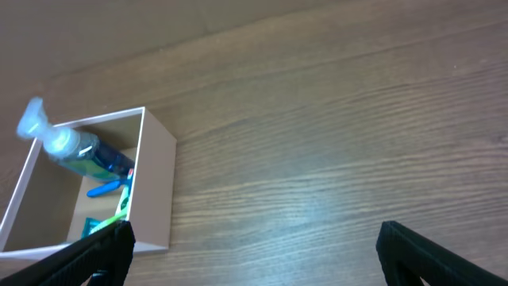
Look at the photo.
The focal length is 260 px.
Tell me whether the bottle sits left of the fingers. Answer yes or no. yes
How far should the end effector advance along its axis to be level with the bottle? 24.4 cm
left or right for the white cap left
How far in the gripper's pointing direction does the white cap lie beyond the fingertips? 23.9 cm
